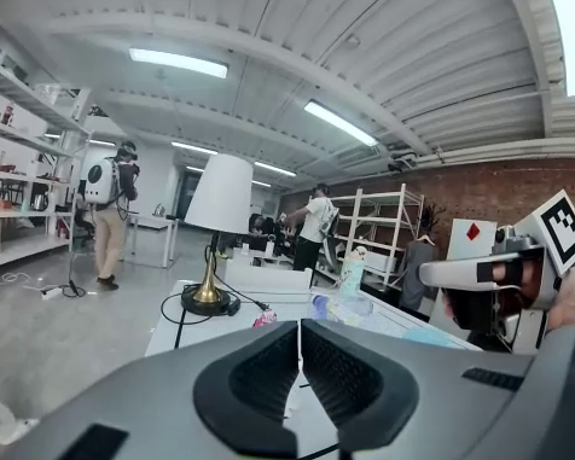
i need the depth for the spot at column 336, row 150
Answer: The spot at column 336, row 150 sits about 3.827 m away.
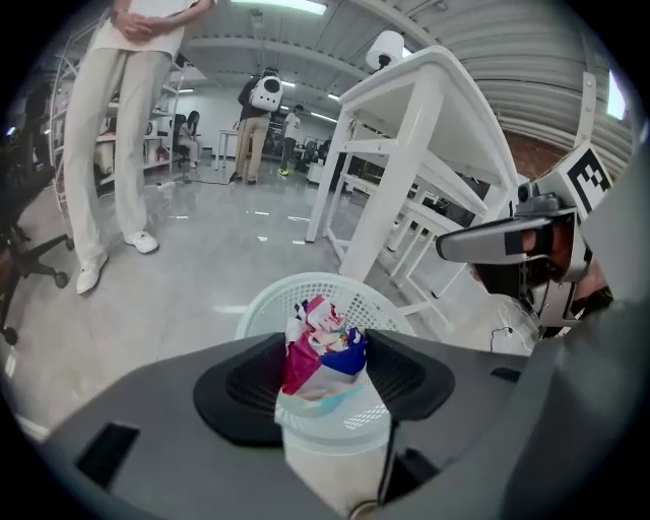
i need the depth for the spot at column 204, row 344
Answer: The spot at column 204, row 344 sits about 0.315 m away.
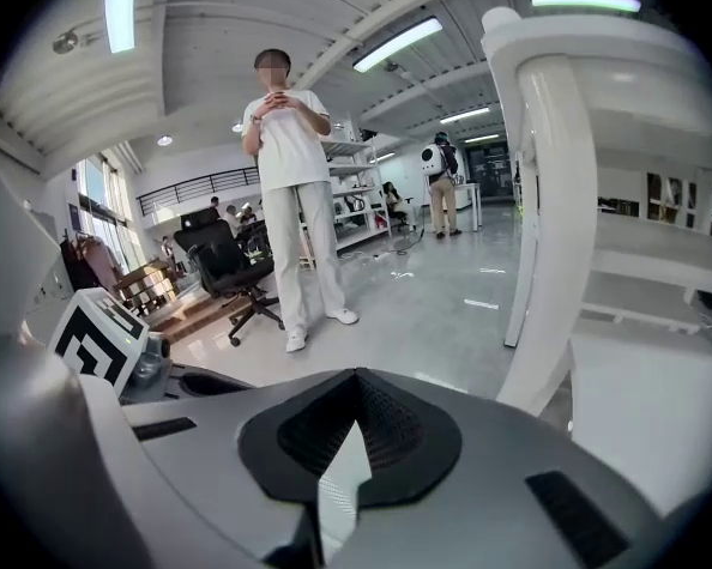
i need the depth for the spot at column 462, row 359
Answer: The spot at column 462, row 359 sits about 0.677 m away.
